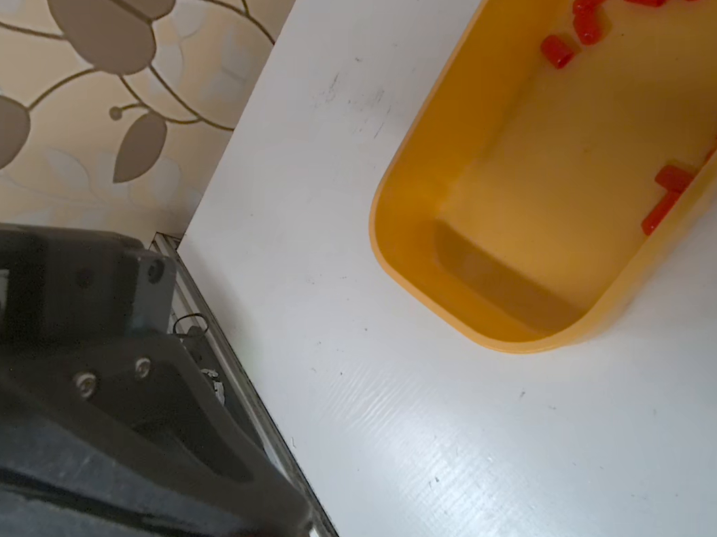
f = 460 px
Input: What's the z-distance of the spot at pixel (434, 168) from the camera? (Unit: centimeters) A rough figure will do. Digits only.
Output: 37
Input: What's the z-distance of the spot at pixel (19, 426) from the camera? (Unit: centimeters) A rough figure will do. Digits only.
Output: 9
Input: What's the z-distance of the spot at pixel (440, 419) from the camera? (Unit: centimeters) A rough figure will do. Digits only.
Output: 35
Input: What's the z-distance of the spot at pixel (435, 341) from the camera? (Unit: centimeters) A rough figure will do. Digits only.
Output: 37
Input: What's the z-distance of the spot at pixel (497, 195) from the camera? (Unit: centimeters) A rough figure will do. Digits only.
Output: 36
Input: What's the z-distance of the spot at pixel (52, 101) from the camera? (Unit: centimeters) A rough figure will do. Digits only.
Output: 52
